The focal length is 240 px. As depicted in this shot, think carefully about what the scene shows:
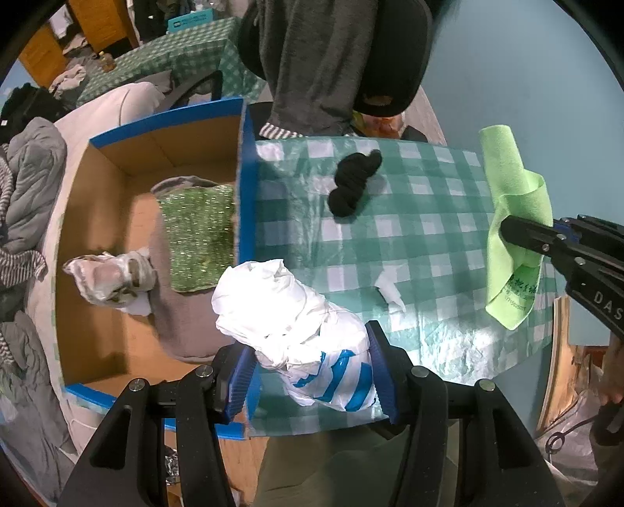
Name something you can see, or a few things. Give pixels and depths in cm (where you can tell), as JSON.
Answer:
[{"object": "small white scrap", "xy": [390, 291], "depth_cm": 26.8}, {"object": "glittery green cloth", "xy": [196, 238], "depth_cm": 22.1}, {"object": "black sock", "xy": [353, 183], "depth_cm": 26.6}, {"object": "grey cloth", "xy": [187, 323], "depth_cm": 23.0}, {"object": "green-and-white checked cloth", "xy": [429, 218], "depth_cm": 30.4}, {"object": "blue-edged cardboard box", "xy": [244, 218]}]

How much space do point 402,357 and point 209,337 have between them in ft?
0.695

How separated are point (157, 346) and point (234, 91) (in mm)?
1446

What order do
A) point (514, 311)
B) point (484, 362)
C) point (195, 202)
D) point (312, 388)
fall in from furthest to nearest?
point (484, 362), point (195, 202), point (514, 311), point (312, 388)

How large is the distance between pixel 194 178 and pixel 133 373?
27.0 cm

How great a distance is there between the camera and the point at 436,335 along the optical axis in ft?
0.908

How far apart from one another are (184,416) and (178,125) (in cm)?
27.7

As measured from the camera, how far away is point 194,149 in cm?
25.7

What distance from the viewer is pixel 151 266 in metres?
0.225

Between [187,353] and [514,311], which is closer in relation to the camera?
[514,311]

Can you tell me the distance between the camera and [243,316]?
0.299 ft

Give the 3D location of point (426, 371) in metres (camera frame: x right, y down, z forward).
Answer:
(0.042, 0.040, 0.074)

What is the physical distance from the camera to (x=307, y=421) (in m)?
0.248

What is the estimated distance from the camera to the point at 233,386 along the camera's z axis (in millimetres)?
72

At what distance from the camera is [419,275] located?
28.9 centimetres

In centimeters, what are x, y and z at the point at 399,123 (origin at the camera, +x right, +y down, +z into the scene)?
(33.5, -52.7, 75.2)

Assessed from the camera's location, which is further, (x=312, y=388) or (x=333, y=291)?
(x=333, y=291)

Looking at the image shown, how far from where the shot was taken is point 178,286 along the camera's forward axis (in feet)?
0.736
